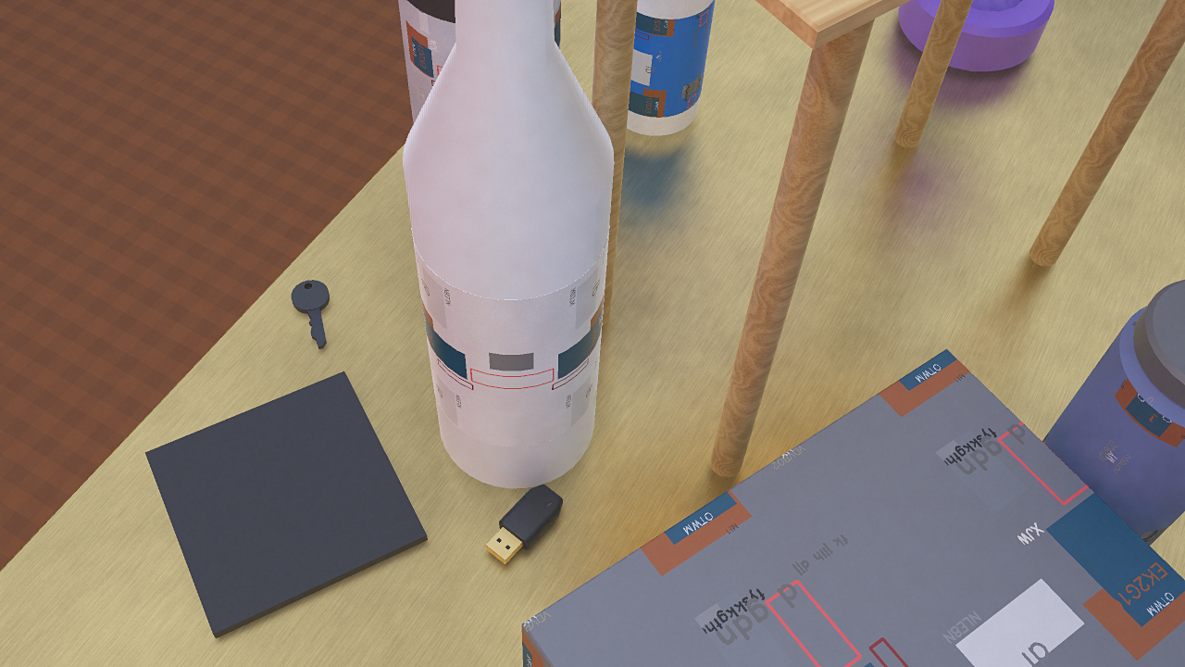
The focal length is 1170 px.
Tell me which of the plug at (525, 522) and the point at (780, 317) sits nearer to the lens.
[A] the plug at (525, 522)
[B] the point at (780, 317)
[B] the point at (780, 317)
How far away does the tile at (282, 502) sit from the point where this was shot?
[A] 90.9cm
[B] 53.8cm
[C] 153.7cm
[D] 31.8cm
[B] 53.8cm
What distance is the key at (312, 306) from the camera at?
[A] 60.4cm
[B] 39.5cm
[A] 60.4cm
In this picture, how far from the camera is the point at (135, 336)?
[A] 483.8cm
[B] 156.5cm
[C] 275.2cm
[B] 156.5cm
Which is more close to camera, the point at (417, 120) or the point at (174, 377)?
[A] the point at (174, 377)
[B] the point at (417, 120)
[B] the point at (417, 120)
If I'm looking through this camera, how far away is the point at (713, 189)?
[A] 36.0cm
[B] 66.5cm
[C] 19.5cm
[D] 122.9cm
[B] 66.5cm
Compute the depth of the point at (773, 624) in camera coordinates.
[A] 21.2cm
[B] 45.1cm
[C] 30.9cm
[B] 45.1cm
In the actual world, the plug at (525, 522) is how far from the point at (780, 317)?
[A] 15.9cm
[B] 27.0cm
[A] 15.9cm
